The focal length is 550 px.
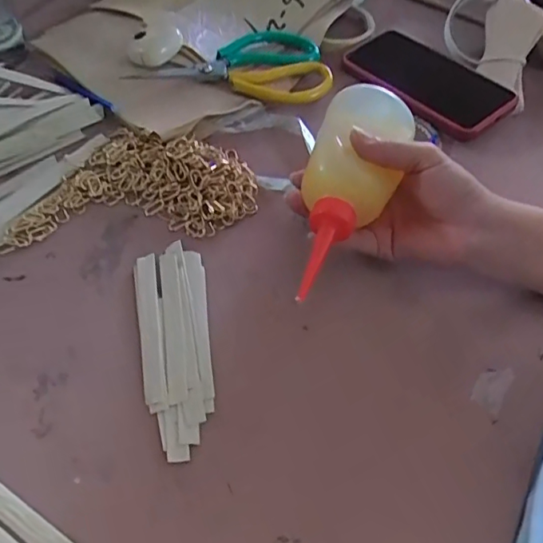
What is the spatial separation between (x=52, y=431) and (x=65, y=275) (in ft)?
0.380

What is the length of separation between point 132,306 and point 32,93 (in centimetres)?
22.5

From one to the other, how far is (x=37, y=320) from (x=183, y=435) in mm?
132

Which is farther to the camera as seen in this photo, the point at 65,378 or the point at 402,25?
the point at 402,25

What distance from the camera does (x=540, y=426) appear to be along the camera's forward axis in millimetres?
349

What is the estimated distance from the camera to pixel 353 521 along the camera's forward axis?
0.313 m

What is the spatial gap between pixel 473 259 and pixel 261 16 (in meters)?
0.350

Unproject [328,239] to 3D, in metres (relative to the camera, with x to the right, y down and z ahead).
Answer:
(0.037, -0.021, 0.360)

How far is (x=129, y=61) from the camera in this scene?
0.516m

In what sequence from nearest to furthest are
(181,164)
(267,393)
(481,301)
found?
(267,393), (481,301), (181,164)

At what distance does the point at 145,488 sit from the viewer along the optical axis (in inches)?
12.38

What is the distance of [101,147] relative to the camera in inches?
18.46

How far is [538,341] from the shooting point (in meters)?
0.388

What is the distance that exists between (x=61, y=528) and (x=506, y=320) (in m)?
0.316

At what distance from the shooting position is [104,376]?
35.8 cm

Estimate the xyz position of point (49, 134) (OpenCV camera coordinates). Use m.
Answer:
(-0.187, -0.115, 0.466)

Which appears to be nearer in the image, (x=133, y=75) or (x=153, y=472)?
(x=153, y=472)

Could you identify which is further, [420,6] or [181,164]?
[420,6]

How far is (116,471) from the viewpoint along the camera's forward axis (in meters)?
0.322

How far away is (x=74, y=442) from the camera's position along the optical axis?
0.330m

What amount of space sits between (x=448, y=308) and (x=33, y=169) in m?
0.343

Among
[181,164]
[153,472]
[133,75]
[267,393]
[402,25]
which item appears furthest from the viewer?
[402,25]

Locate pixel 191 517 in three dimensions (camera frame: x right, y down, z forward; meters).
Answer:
(-0.044, 0.135, 0.305)
